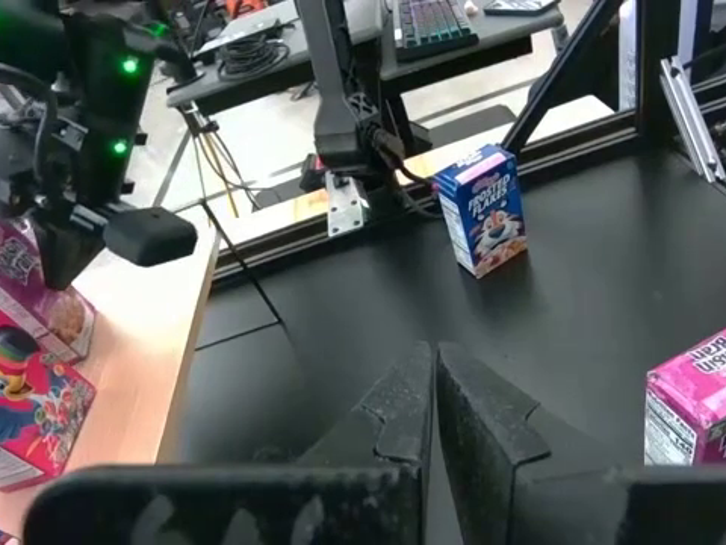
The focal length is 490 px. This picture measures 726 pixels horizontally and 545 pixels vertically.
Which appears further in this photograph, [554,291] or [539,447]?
[554,291]

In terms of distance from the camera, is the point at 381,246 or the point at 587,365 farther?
the point at 381,246

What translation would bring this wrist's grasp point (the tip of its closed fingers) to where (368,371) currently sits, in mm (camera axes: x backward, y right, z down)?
(-382, -10, 79)

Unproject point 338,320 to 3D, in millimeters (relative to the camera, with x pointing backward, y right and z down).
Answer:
(-561, -27, 54)

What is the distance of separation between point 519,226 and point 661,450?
0.28 metres

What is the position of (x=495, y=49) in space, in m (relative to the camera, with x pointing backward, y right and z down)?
(-0.918, 0.252, -0.424)

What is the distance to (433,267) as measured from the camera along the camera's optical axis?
572 millimetres

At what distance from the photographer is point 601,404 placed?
38.1 cm

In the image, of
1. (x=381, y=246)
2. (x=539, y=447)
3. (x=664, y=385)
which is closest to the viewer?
(x=539, y=447)

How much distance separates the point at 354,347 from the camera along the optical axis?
0.52 meters

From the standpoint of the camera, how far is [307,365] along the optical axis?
0.52 m

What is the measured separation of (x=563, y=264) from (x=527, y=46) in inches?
23.67

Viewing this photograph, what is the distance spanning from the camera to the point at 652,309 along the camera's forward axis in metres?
0.43

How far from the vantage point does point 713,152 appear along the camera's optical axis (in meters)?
0.53

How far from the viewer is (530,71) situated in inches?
113.11

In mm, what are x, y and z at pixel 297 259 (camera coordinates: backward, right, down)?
(-673, -88, -17)

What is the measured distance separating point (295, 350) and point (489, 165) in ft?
0.93

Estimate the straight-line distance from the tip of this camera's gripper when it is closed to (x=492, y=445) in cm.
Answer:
4.4

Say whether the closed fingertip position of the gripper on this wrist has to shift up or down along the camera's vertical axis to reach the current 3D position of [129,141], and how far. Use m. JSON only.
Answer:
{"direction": "up", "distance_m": 0.116}

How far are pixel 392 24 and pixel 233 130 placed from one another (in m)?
2.71

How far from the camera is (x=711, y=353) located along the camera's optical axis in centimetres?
25.4

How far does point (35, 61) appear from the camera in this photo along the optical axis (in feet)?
1.00

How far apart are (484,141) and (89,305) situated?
1.849 feet

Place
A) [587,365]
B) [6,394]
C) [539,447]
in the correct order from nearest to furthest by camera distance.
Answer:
1. [539,447]
2. [6,394]
3. [587,365]

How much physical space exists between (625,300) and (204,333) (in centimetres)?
48.1

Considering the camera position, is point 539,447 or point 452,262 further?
point 452,262

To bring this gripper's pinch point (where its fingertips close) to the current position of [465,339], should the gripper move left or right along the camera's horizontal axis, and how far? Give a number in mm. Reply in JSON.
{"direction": "right", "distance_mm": 85}
